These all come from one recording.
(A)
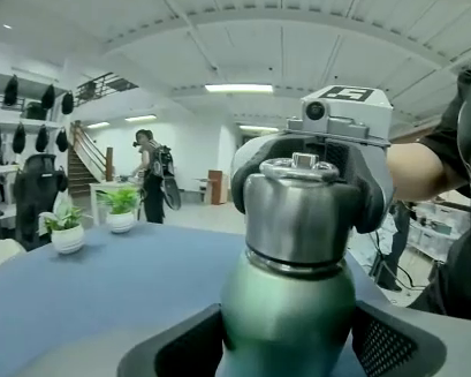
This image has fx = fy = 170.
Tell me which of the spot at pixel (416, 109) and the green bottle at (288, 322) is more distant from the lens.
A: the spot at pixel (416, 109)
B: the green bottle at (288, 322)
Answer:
A
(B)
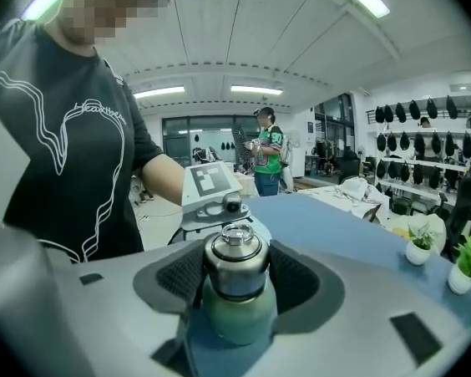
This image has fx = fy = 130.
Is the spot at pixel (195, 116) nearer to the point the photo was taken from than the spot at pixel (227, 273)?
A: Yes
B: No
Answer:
B
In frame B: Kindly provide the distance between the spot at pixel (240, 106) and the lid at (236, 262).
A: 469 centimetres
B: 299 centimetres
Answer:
A
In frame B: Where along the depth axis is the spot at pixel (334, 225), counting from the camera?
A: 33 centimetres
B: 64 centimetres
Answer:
A
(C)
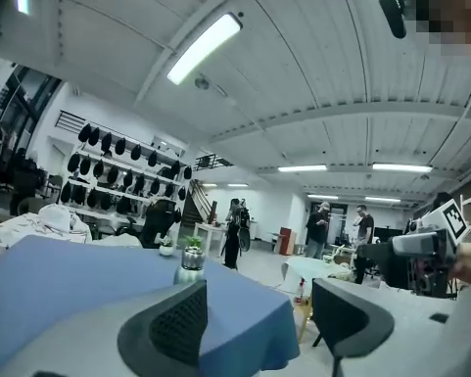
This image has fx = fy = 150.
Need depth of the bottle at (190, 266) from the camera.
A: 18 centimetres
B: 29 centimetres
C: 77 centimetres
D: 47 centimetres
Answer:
B
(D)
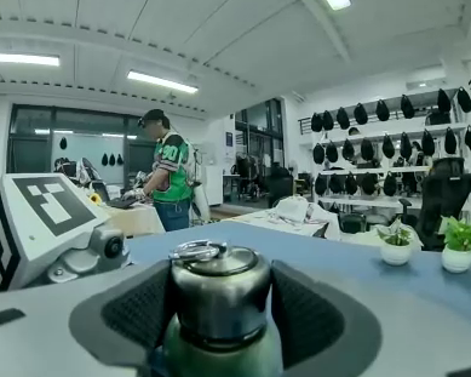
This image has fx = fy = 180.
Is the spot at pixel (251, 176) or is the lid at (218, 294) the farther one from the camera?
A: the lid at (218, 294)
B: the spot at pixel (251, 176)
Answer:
B
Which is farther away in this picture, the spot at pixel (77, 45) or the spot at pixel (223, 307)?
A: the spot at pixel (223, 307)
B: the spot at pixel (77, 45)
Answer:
B
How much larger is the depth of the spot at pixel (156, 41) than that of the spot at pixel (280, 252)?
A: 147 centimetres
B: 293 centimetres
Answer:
A
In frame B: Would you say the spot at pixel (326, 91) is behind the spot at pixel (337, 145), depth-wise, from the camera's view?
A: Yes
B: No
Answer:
B
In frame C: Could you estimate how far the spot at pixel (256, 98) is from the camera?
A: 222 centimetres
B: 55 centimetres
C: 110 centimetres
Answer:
A
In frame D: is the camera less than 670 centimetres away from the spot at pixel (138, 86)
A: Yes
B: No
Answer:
A
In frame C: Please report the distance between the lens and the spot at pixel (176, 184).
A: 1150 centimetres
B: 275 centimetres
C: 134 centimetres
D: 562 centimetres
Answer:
B
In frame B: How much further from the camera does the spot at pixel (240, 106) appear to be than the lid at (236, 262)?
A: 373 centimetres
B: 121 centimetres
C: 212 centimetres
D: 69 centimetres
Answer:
A
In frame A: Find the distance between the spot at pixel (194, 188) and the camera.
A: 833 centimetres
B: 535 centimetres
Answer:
B
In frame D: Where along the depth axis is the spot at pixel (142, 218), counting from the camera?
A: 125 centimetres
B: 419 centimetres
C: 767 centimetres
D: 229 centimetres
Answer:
A
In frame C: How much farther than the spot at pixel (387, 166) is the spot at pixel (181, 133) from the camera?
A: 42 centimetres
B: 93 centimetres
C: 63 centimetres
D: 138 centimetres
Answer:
D
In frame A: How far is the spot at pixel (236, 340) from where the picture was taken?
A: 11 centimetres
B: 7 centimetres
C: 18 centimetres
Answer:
B
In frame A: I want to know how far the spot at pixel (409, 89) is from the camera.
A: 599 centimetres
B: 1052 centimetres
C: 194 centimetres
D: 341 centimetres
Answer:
C
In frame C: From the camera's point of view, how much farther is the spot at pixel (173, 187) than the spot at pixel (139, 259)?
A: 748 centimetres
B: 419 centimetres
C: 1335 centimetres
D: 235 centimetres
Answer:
D
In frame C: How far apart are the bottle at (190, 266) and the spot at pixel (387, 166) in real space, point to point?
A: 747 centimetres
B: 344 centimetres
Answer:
B
